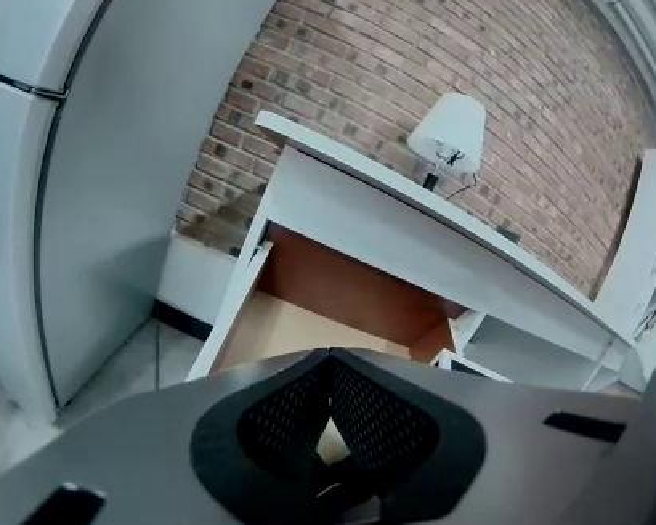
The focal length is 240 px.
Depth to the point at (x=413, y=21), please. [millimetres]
It's 571 mm away.
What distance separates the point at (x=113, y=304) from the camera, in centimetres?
It's roughly 49.4 cm from the lens.
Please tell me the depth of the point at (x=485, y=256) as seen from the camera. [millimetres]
The point at (x=485, y=256) sits about 268 mm away.
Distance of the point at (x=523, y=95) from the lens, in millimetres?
677 mm.
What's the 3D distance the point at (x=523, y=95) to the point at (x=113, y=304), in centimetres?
153.7 cm
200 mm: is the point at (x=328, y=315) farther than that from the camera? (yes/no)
Yes
